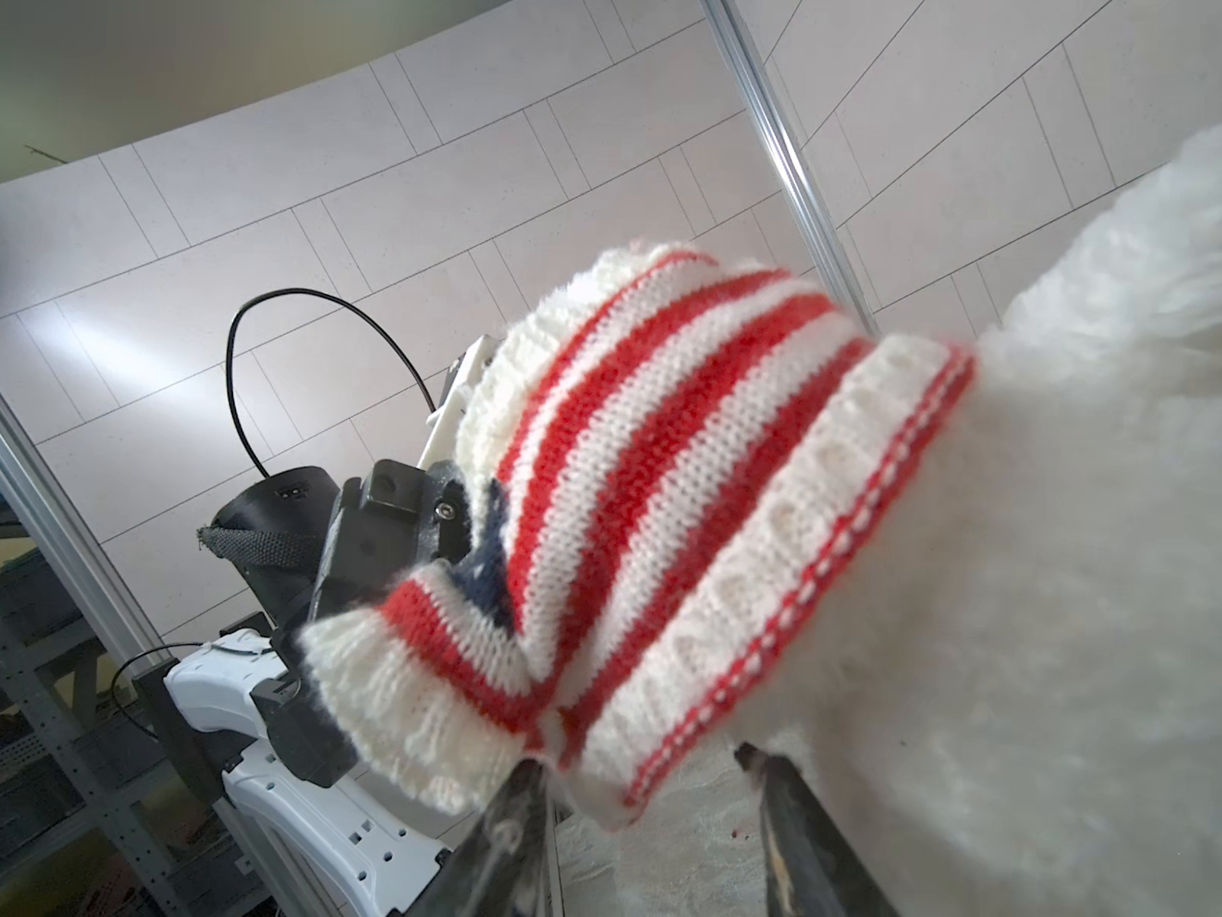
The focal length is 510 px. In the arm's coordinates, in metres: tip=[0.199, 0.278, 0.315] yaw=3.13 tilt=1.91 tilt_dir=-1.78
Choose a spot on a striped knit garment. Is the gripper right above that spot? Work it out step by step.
Striped knit garment: pixel (693, 444)
Where the gripper would land: (636, 789)
Gap right in the image ≈ 0.035 m
Gap up in the image ≈ -0.010 m, after correcting for the viewing angle (in raw pixels, the point is above the landing spot)
Image right, in the arm's axes = (cos(yaw), sin(yaw)) = (cos(3.13), sin(3.13)) = (-1.000, 0.012)
Image up, in the arm's axes = (-sin(yaw), cos(yaw)) = (-0.012, -1.000)
Move = gap right × image right + gap up × image up = 0.035 × (-1.000, 0.012) + (-0.010) × (-0.012, -1.000) = (-0.035, 0.010) m
Target = tip + move = (0.199, 0.278) + (-0.035, 0.010) = (0.164, 0.288) m
Length of the move = √((-0.035)² + 0.010²) = 0.036 m
Lined up (within 0.02 m)? 0.036 ≥ 0.02, so no
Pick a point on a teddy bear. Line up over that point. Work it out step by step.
Teddy bear: pixel (1029, 571)
Where the gripper would land: (636, 789)
Gap right in the image ≈ 0.074 m
Gap up in the image ≈ -0.009 m, after correcting for the viewing angle (in raw pixels, the point is above the landing spot)
Image right, in the arm's axes = (cos(yaw), sin(yaw)) = (cos(3.13), sin(3.13)) = (-1.000, 0.012)
Image up, in the arm's axes = (-sin(yaw), cos(yaw)) = (-0.012, -1.000)
Move = gap right × image right + gap up × image up = 0.074 × (-1.000, 0.012) + (-0.009) × (-0.012, -1.000) = (-0.074, 0.010) m
Target = tip + move = (0.199, 0.278) + (-0.074, 0.010) = (0.125, 0.288) m
Length of the move = √((-0.074)² + 0.010²) = 0.075 m
Already lined up (within 0.02 m)? 0.075 ≥ 0.02, so no
